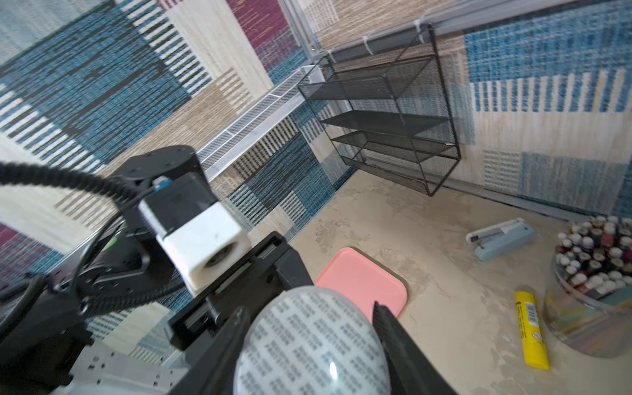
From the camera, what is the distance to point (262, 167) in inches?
28.98

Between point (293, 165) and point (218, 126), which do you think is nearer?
point (218, 126)

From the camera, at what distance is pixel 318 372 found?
68 mm

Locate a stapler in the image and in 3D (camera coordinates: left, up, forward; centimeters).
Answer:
(501, 237), at (-36.9, -7.7, 43.2)

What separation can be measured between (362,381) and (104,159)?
70.1cm

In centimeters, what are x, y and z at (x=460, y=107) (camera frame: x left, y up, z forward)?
(-32.4, 17.9, 48.5)

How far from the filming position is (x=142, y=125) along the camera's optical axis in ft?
1.798

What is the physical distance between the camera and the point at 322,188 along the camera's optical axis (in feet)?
2.902

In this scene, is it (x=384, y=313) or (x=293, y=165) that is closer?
(x=384, y=313)

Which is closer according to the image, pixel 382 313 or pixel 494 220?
pixel 382 313

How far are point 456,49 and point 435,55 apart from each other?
0.186 ft

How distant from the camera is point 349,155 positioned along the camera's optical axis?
33.84 inches

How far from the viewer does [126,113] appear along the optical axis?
1.726ft

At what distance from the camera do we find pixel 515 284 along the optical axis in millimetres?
400

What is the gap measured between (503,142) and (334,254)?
17.96 inches

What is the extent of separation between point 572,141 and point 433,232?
11.01 inches

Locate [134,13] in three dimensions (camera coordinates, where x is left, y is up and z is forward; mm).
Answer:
(388, 370, 483)

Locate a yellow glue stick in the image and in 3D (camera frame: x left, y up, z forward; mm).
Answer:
(531,335), at (-329, -196, 331)

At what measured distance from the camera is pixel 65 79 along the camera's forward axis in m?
0.460
